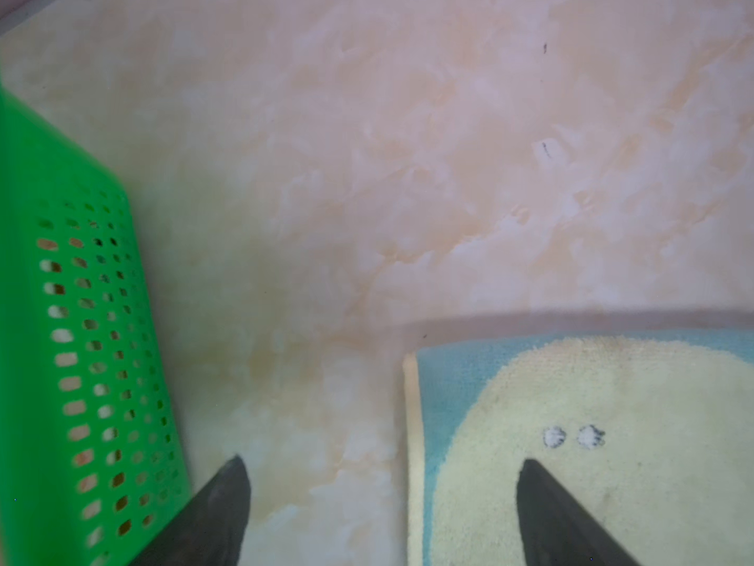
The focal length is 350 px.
Operator: Specify the displacement of the fingertips to the green basket at pixel (5,207), resolved along the gripper's left-right, up-down and forward-back axes. Measure in mm. Answer in JSON. Positive means right and down and forward.
Robot: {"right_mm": -96, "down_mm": -62, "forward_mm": 29}
Operator: Please report the distance between the fingertips and the cloth at pixel (720,442). Measure in mm. Answer in JSON.
Robot: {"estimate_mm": 153}
